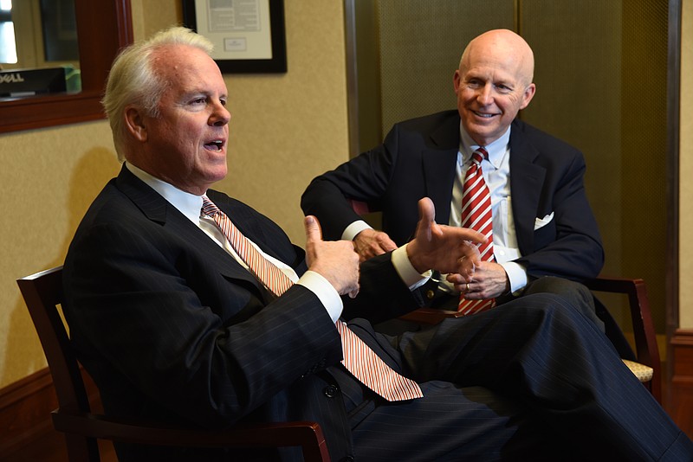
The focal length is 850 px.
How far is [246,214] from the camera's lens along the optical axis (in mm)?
2207

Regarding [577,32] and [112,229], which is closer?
[112,229]

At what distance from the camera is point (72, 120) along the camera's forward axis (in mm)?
3518

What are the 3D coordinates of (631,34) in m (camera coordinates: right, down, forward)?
(1.27, -0.88, 3.79)

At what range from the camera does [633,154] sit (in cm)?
391

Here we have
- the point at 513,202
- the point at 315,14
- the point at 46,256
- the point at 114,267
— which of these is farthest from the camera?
the point at 315,14

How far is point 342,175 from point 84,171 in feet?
4.19

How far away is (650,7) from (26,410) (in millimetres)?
3099

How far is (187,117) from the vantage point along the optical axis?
1.92 meters

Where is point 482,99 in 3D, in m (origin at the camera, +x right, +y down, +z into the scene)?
(0.45, -0.43, 2.78)

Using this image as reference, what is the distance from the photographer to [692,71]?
354 centimetres

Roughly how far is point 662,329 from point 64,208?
2827 millimetres

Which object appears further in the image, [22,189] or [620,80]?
[620,80]

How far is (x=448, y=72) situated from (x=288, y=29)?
31.1 inches

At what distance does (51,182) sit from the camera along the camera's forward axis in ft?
11.2

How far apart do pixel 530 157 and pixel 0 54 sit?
251 cm

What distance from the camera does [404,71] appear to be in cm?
407

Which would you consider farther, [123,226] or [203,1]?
[203,1]

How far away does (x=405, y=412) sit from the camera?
1.89 metres

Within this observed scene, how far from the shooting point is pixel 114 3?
380cm

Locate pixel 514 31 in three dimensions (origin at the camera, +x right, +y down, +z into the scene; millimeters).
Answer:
(772, -915, 3895)

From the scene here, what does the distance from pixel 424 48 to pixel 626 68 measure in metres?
0.92

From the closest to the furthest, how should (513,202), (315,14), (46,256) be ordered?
(513,202) → (46,256) → (315,14)
